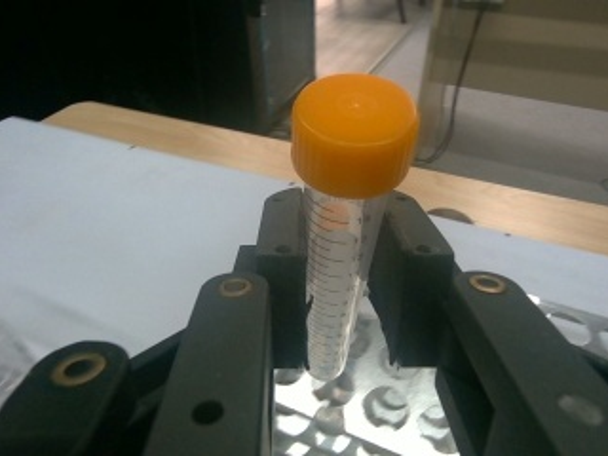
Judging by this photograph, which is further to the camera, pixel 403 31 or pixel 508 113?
pixel 403 31

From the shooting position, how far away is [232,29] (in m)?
1.376

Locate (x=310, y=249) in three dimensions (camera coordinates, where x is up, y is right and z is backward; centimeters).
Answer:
(-0.4, 0.1, -8.2)

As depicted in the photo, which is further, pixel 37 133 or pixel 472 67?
pixel 472 67

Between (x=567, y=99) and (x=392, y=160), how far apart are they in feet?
5.029

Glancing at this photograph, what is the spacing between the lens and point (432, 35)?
1.357m

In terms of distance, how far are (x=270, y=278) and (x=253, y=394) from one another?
0.094 ft

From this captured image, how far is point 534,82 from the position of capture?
1.303 m

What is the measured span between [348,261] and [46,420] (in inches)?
2.11

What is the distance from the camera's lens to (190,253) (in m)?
0.342

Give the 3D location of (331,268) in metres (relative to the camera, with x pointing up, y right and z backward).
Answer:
(-0.008, 0.006, -0.084)

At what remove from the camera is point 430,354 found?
8.2cm

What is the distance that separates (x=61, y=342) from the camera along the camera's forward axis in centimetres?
28.1

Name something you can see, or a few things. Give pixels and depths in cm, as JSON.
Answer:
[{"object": "orange cap", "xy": [356, 141], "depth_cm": 5.5}]

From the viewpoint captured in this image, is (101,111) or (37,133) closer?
(37,133)

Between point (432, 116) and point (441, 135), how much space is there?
99mm

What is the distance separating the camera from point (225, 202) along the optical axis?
0.392 m

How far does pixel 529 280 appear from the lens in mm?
314
